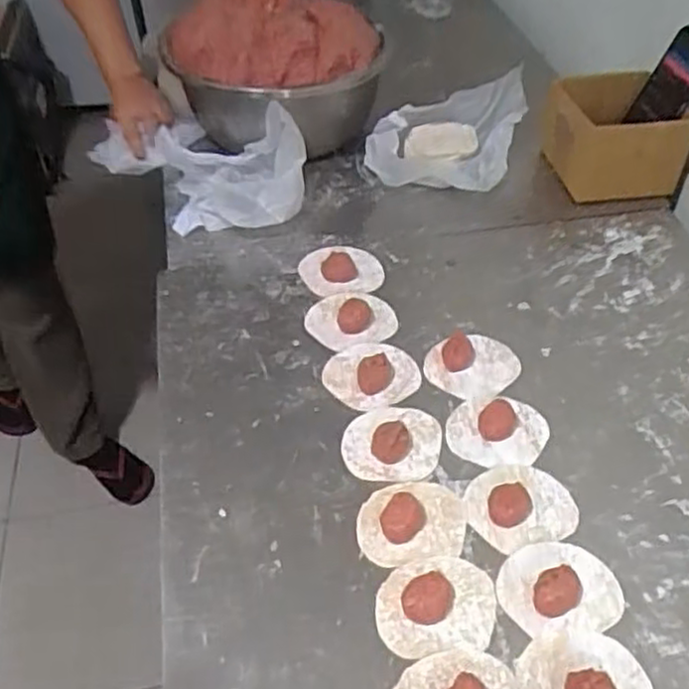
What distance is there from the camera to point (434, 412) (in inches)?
25.91

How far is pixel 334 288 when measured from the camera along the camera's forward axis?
77.3 centimetres

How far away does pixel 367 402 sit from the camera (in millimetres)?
672

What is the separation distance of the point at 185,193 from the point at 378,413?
401mm

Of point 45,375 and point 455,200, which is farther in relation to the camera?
point 45,375

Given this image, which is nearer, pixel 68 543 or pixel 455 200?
pixel 455 200

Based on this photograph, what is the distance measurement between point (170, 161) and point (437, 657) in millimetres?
703

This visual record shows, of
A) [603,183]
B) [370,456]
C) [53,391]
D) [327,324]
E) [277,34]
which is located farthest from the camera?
[53,391]

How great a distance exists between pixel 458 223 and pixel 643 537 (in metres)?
0.412

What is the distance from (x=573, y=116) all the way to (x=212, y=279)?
20.39 inches

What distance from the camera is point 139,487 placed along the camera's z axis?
1.562 meters

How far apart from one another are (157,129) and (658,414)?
0.681 metres

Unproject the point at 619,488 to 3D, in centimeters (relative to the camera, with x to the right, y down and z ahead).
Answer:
(22.9, 12.0, 59.4)

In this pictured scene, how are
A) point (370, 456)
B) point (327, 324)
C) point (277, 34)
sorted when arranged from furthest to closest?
point (277, 34)
point (327, 324)
point (370, 456)

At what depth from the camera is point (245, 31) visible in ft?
3.315

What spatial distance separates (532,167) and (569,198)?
62 mm

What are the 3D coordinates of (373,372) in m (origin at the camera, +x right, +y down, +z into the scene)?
(0.028, 0.026, 0.676)

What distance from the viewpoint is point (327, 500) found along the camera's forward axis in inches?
23.58

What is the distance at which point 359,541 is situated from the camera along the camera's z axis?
57.2 centimetres

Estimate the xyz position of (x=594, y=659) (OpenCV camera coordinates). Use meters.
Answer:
(0.174, 0.220, 0.497)

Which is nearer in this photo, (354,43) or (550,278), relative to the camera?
(550,278)

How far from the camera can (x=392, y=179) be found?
88.9 centimetres

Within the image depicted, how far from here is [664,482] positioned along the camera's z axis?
597 millimetres
